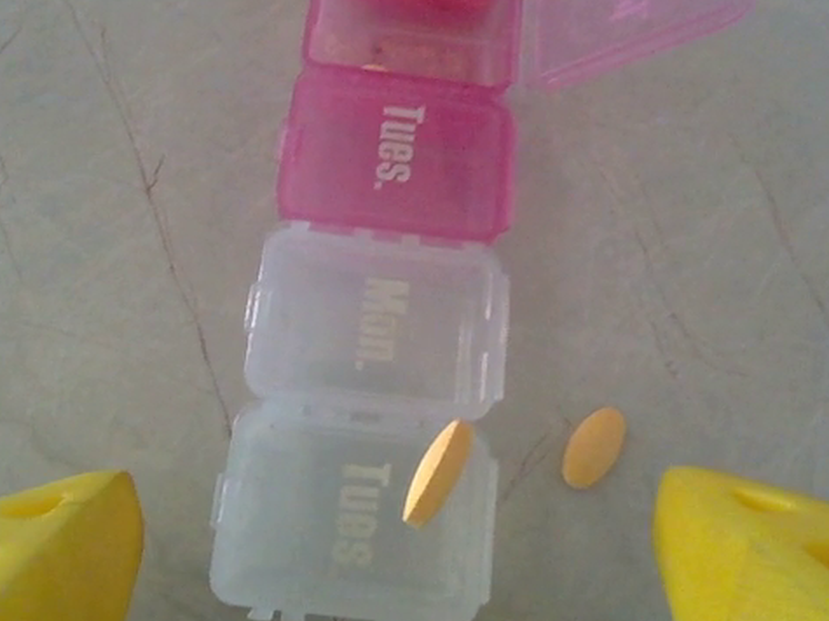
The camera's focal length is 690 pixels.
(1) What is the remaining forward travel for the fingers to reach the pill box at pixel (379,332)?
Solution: 2.3 cm
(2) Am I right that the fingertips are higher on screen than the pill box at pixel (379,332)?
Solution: no
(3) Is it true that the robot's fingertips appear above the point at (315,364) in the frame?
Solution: no
